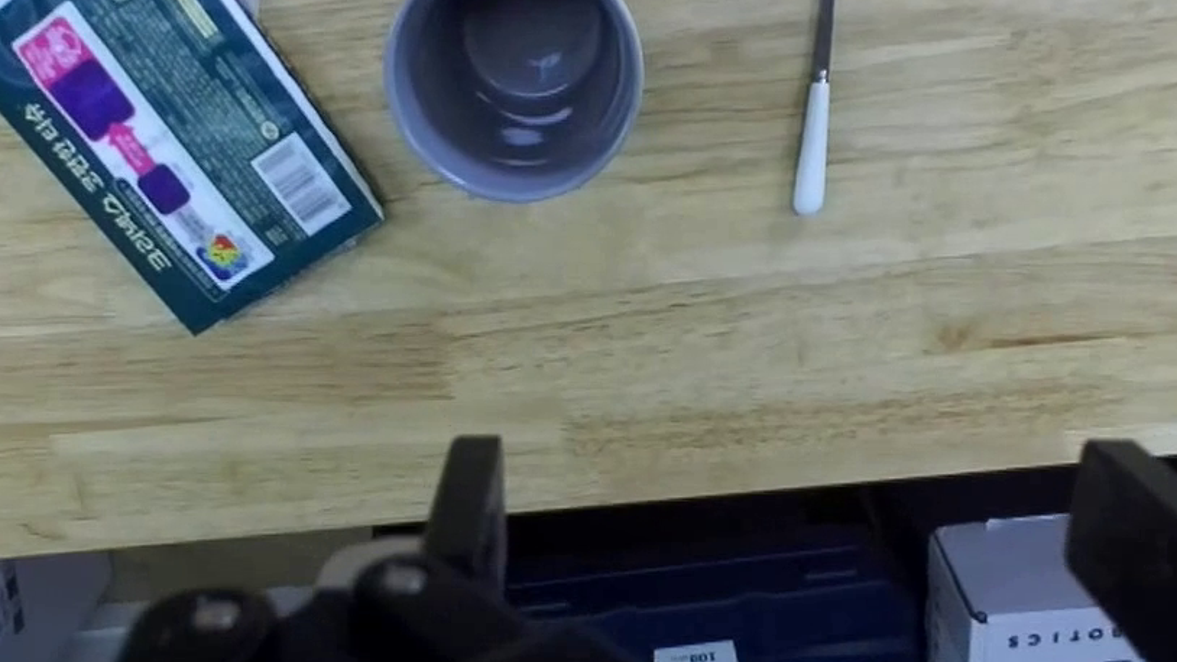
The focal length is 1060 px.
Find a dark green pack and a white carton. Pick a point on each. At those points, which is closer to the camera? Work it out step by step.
Dark green pack: at (164, 113), depth: about 44.3 cm
White carton: at (1023, 615), depth: about 75.7 cm
Compare the depths: 44.3 < 75.7
Answer: dark green pack
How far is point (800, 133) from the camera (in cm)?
47.9
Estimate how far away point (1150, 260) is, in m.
0.50
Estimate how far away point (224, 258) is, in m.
0.47
